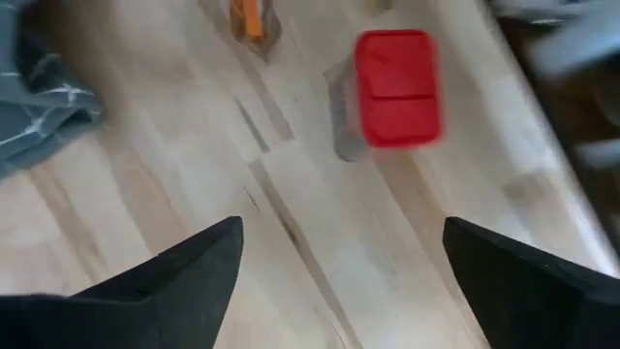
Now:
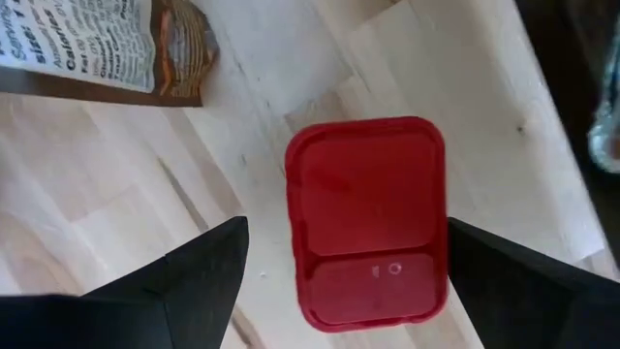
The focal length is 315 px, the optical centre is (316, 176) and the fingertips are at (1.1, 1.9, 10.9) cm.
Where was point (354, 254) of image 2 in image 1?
[394, 97]
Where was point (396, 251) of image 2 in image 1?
[416, 96]
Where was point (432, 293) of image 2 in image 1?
[436, 121]
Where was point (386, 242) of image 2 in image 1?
[410, 91]
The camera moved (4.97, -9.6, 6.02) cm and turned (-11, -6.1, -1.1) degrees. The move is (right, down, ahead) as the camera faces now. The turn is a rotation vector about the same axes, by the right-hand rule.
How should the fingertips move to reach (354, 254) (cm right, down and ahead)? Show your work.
In image 1: (394, 97)
Lens distortion: small
Corrected for the turn = (394, 97) rotated by (11, 6.1, 1.1) degrees = (440, 26)
Disparity in y = 26 - 254 = -228 px
Pixels from centre = 26 - 176 = -150 px
Depth = (focal length · move down - pixels from centre · move ahead) / disparity = (315 · (-9.6) - (-150) · 6.02) / (-228) = (-3024 - (-903)) / (-228) = -2121 / (-228) = 9.3 cm
Right of the camera = (x - centre x) · depth / focal length = (354 - 316) · 9.3 / 315 = 1.1 cm
Down from the camera = (y - centre y) · depth / focal length = (254 - 176) · 9.3 / 315 = 2.3 cm
Offset = (right, down, depth) - fingertips = (1.1, 2.3, 9.3) - (1.1, 1.9, 10.9) = (0.0, 0.4, -1.6) cm
If I closed now, would that point be between the fingertips? yes
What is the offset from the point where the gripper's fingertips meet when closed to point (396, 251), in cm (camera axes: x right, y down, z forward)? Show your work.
In image 1: (416, 96)
Lens distortion: small
Corrected for the turn = (416, 96) rotated by (11, 6.1, 1.1) degrees = (466, 25)
Disparity in y = 25 - 251 = -226 px
Pixels from centre = 25 - 176 = -151 px
Depth = (focal length · move down - pixels from centre · move ahead) / disparity = (315 · (-9.6) - (-151) · 6.02) / (-226) = (-3024 - (-909.02)) / (-226) = -2114.98 / (-226) = 9.4 cm
Right of the camera = (x - centre x) · depth / focal length = (396 - 316) · 9.4 / 315 = 2.4 cm
Down from the camera = (y - centre y) · depth / focal length = (251 - 176) · 9.4 / 315 = 2.2 cm
Offset = (right, down, depth) - fingertips = (2.4, 2.2, 9.4) - (1.1, 1.9, 10.9) = (1.3, 0.3, -1.5) cm
If I closed now, would that point be between the fingertips? yes
